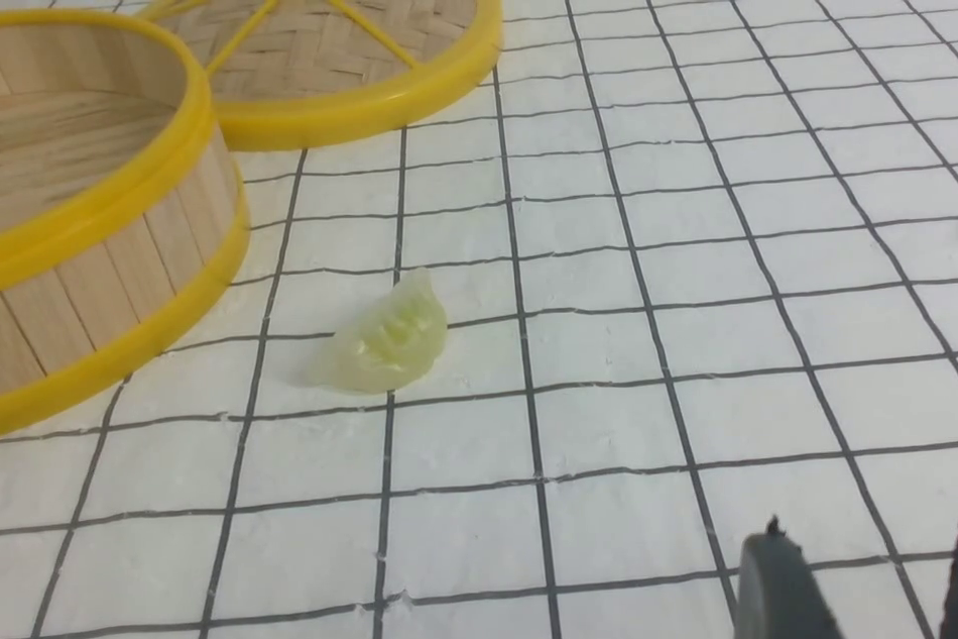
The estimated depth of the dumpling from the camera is thirty-two centimetres.
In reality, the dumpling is five centimetres wide.
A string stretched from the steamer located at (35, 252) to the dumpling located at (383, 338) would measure eleven centimetres.
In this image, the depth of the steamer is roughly twenty-nine centimetres.
